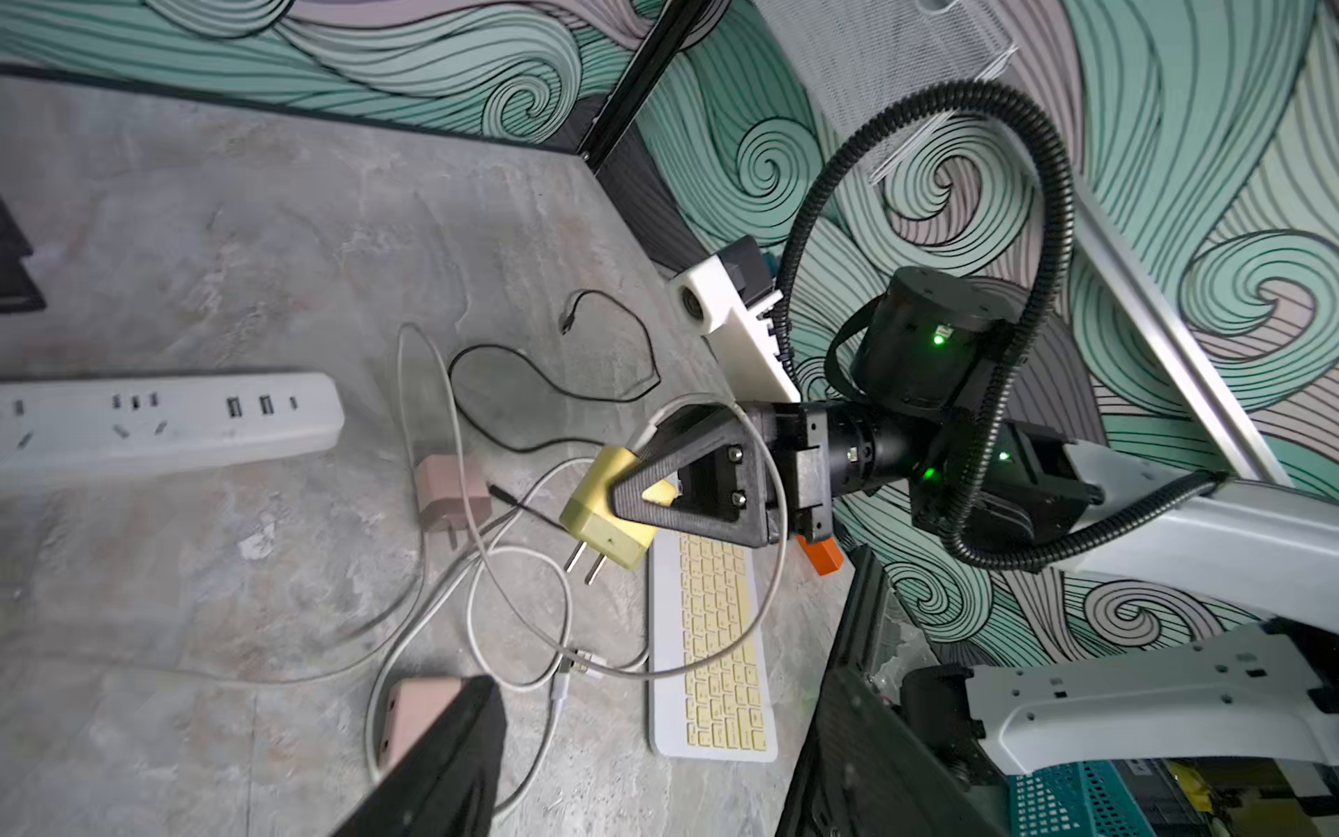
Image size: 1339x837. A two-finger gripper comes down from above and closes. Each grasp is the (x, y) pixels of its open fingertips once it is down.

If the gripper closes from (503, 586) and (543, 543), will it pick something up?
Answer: No

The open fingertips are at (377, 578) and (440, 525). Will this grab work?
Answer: No

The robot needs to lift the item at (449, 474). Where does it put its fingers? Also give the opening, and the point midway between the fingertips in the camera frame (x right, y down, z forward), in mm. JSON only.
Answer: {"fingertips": [[459, 561], [502, 515]], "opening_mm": 46, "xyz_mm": [-128, 75, 337]}

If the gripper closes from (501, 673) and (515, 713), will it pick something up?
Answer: No

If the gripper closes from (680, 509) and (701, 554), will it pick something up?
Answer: No

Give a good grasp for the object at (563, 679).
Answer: [[723, 553], [739, 601]]

